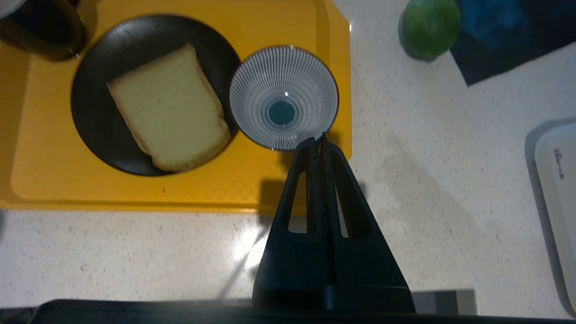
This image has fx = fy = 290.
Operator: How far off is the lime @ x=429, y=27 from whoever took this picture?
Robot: 0.345 metres
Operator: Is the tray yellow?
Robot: Yes, it's orange-yellow.
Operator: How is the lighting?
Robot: The scene is rather dim, with a bright reflection on the pale surface.
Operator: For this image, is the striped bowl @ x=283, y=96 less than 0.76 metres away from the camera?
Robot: yes
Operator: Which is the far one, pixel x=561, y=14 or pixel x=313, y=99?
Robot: pixel x=561, y=14
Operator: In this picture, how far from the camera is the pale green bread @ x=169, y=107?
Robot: 0.334 metres
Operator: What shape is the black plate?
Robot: The black plate is round.
